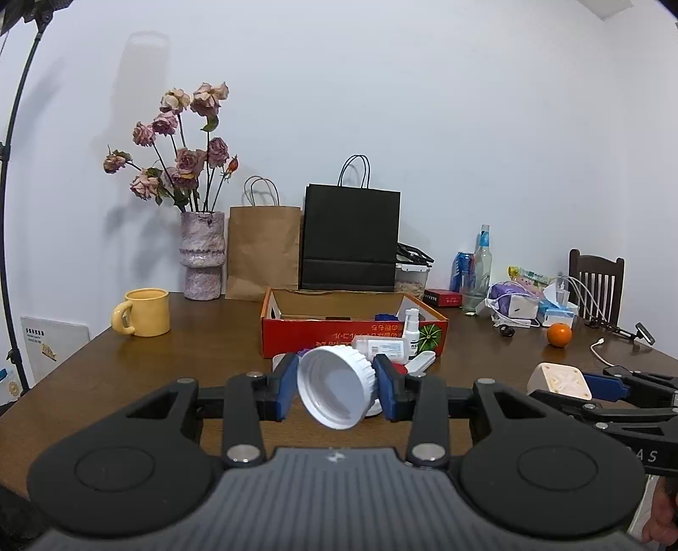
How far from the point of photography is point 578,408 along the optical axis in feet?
0.437

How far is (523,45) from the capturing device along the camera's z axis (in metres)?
0.870

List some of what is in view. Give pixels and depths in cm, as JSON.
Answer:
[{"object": "white ribbed plastic screw cap", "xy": [337, 390], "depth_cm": 14.0}]

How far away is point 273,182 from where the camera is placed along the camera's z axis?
0.877m

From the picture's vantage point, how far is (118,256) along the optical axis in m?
0.847

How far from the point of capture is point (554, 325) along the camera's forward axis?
0.614m

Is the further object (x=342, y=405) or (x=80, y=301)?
(x=80, y=301)

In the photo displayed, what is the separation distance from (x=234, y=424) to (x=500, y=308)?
85.8 centimetres

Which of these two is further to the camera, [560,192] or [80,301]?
[560,192]

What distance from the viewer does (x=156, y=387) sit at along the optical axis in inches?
14.64

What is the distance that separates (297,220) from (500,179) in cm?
72.2

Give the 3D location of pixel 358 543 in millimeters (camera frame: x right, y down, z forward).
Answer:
(3, 40, 36)

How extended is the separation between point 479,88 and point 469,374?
987 millimetres

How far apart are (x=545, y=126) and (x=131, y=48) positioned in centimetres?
158.4

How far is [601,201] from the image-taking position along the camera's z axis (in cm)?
105.1

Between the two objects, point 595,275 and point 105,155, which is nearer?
point 105,155

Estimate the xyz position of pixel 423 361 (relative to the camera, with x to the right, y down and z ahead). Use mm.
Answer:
(138, 127, 491)

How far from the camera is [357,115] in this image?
0.868m
